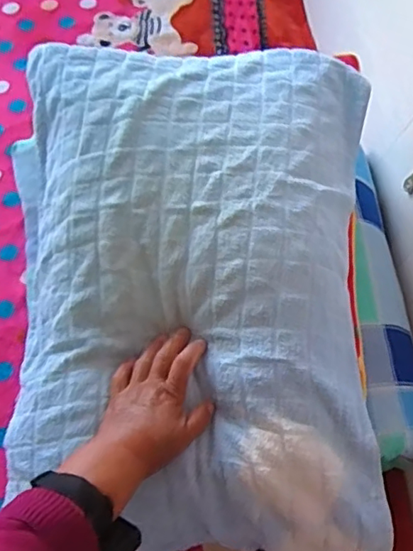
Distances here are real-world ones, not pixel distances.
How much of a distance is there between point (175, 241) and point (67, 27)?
0.729 meters

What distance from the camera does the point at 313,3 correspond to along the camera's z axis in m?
1.099

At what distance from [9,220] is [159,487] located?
56.1 cm

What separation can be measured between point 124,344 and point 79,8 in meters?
0.831

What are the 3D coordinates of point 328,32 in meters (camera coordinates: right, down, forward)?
(0.231, -0.454, 1.079)

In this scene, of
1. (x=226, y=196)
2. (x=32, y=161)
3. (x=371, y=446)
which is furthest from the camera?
(x=32, y=161)

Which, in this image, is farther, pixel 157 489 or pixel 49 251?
pixel 49 251

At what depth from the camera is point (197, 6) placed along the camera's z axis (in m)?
1.132

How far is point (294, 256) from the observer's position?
564 millimetres

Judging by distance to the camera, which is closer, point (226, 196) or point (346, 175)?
point (226, 196)

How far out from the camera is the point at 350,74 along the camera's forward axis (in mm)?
680

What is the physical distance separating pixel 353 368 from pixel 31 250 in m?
0.405

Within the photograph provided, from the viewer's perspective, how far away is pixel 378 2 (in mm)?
982

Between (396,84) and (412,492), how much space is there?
69.1cm

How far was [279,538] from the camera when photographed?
53.6 cm

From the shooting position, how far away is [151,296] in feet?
1.968

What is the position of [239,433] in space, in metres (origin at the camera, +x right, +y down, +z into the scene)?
(0.032, 0.155, 0.537)

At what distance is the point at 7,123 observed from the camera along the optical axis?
103.9cm

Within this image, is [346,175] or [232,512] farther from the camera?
[346,175]

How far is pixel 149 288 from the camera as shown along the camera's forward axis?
0.600 metres

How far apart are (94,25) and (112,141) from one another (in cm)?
61.3

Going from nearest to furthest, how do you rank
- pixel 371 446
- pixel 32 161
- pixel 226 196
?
1. pixel 371 446
2. pixel 226 196
3. pixel 32 161

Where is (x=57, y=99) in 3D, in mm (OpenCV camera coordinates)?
(-168, -198, 687)
